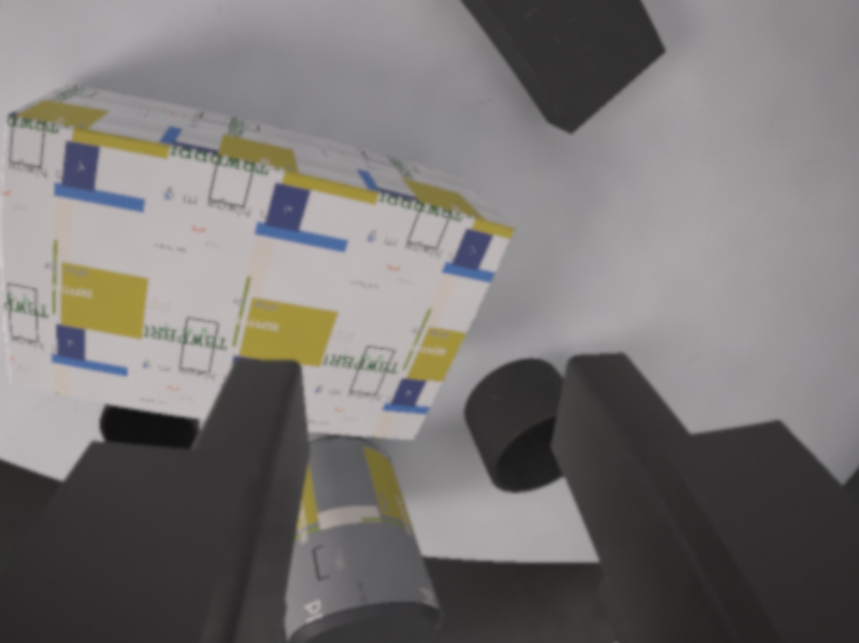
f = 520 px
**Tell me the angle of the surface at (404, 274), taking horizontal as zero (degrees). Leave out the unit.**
0

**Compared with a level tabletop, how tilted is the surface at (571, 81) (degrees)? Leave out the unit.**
0

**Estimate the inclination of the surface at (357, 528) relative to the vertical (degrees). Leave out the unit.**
0

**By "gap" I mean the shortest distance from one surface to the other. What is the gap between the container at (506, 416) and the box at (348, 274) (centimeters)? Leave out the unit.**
5.8

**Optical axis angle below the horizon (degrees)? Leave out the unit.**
51

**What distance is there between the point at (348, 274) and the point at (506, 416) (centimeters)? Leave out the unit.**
13.5

